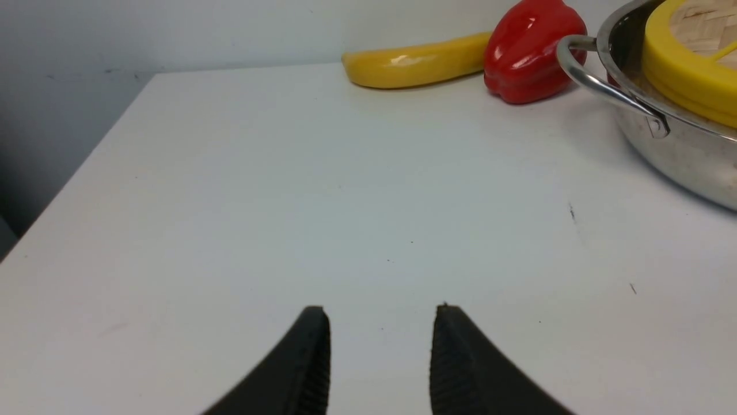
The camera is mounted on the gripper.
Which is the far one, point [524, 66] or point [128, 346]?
Point [524, 66].

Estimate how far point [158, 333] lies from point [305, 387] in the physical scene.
~23.5 cm.

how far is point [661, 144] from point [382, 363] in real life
~21.7 cm.

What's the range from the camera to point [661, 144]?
~32.1 cm.

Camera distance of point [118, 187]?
~39.6 cm.

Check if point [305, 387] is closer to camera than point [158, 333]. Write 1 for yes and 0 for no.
1

